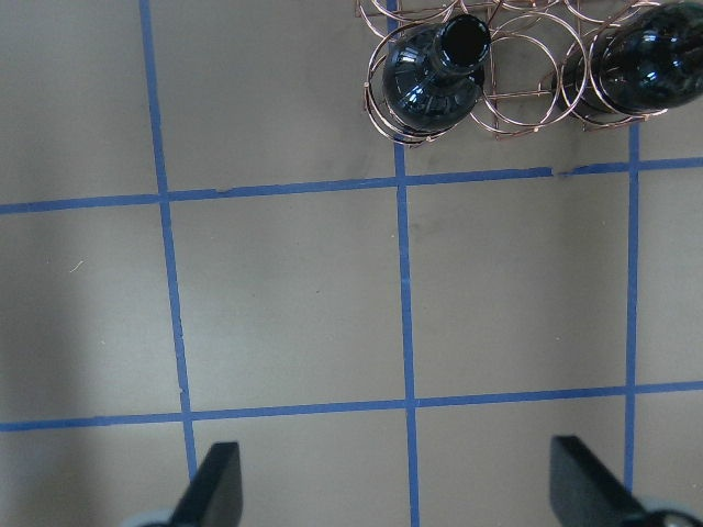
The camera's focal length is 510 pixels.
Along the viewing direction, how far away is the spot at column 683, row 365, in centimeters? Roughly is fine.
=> 55
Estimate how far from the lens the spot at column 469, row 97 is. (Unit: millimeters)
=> 352
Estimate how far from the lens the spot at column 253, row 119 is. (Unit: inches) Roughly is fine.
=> 20
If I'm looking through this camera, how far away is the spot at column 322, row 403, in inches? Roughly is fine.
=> 22
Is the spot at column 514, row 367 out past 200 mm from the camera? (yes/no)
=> yes
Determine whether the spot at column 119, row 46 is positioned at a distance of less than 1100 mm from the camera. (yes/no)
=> yes
